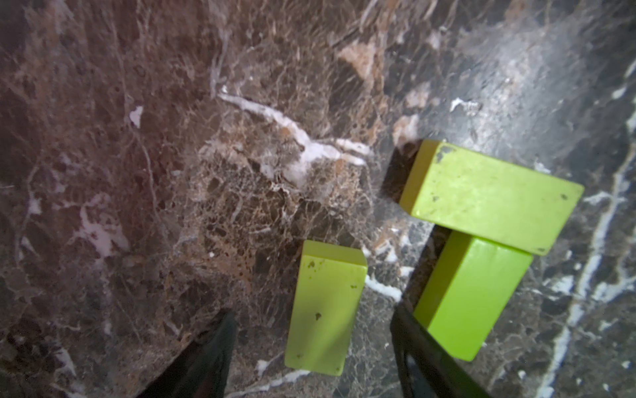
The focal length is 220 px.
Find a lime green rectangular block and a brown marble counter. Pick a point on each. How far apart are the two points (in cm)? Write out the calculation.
Lime green rectangular block: pixel (325, 306), depth ~ 10.4 cm
Brown marble counter: pixel (137, 172), depth ~ 10.8 cm
Difference across the image ~ 10.9 cm
Depth difference = 10.8 - 10.4 = 0.4 cm
Distance = sqrt(difference across the image**2 + depth difference**2) = sqrt(10.9**2 + 0.4**2) = 10.9 cm
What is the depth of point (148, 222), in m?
0.114
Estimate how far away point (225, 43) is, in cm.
9.3
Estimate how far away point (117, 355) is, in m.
0.136
